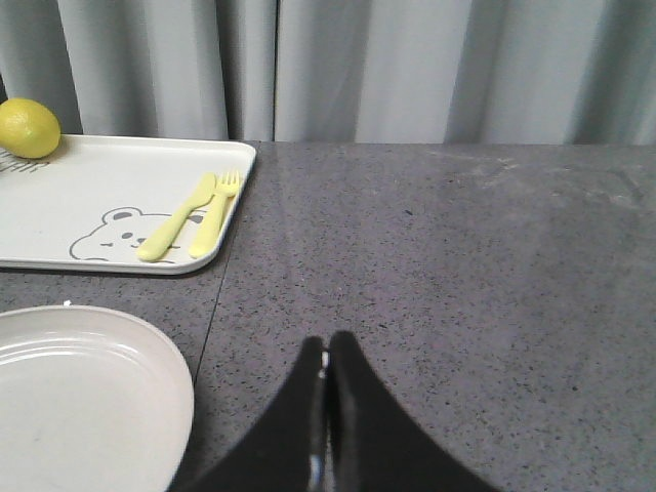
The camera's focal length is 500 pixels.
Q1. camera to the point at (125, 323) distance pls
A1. about 33 cm

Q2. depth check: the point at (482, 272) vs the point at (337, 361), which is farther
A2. the point at (482, 272)

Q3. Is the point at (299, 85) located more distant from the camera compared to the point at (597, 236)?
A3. yes

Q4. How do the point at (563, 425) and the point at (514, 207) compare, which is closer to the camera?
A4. the point at (563, 425)

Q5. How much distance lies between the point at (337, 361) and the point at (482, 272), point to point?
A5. about 36 cm

